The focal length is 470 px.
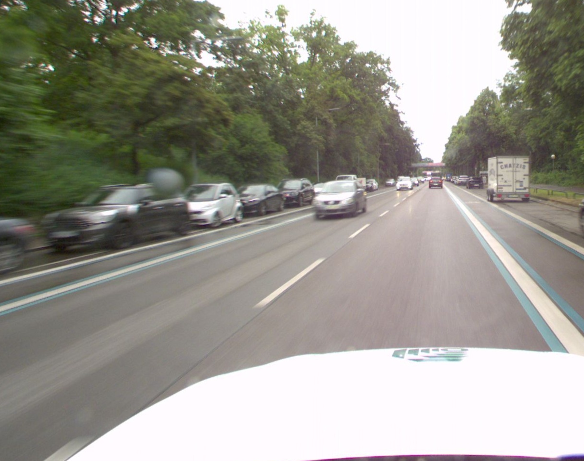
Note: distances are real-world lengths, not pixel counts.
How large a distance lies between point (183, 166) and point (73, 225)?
13.0m

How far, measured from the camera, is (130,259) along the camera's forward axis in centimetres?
1061

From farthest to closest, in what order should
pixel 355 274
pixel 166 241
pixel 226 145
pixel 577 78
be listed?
pixel 226 145 → pixel 577 78 → pixel 166 241 → pixel 355 274

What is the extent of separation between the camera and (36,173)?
1772cm

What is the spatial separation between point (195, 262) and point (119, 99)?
1453 cm

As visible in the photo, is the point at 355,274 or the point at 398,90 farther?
the point at 398,90

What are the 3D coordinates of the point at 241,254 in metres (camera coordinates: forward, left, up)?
(10.16, 0.87, -0.45)

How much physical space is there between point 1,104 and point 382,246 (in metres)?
11.0

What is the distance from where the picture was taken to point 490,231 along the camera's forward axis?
11.5 m

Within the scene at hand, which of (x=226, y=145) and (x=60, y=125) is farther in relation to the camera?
(x=226, y=145)

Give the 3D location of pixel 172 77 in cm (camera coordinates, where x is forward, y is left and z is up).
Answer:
(1961, 440, 592)

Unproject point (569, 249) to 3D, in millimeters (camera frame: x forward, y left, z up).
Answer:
(8148, -5336, -450)

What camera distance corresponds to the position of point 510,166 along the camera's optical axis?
902 inches

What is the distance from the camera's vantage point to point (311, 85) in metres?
50.2

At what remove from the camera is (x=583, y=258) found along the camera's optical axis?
732cm

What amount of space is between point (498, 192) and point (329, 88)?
28.9 meters

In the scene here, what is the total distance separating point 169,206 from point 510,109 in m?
36.6

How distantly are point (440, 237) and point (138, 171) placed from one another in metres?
16.5

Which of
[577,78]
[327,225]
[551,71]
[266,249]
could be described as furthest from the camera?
[551,71]

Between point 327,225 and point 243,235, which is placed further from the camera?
point 327,225

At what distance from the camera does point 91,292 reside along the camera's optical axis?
7.62 m

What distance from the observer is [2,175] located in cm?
1662

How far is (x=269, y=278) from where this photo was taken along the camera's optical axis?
7.28 meters
